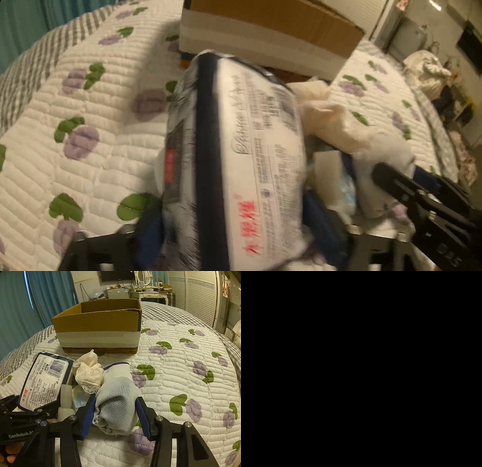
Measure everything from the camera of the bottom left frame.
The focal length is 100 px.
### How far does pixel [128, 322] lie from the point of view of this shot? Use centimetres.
Close to 18.9 centimetres.

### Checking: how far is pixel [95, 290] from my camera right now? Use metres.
I'd say 1.478 metres.

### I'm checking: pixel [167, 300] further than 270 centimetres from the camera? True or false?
False

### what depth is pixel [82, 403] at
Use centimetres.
Close to 12.7 centimetres.

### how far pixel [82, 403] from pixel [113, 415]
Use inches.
Roughly 2.3 inches in a straight line.

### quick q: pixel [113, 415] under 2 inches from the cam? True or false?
False

